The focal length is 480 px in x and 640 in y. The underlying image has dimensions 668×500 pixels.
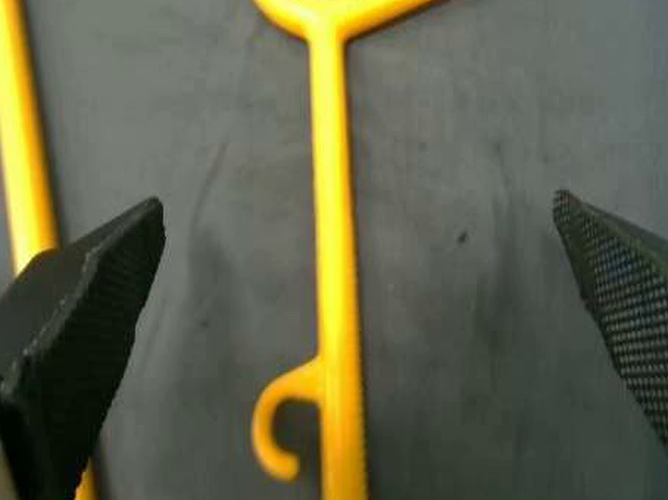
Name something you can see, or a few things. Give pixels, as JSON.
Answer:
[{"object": "yellow hanger", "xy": [327, 155]}]

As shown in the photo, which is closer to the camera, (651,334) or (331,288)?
(651,334)

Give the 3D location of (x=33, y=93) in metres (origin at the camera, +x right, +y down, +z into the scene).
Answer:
(-0.119, -0.046, 0.182)

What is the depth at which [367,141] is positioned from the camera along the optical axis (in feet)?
0.585

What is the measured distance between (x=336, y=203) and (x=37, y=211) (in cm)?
10.9

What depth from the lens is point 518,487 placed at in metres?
0.156

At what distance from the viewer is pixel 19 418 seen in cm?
7.1

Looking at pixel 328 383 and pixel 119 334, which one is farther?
pixel 328 383

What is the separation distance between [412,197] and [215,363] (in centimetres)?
8.3

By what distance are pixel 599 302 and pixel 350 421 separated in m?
0.078

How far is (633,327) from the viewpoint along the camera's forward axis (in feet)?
0.329

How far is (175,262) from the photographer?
174 millimetres

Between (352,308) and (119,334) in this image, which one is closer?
(119,334)

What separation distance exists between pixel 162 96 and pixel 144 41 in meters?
0.020

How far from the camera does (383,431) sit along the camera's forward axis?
16.3cm

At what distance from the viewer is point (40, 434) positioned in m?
0.075

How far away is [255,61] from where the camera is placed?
18.5 cm

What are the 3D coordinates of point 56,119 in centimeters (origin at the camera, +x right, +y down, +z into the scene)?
(-10.9, -3.8, 18.3)
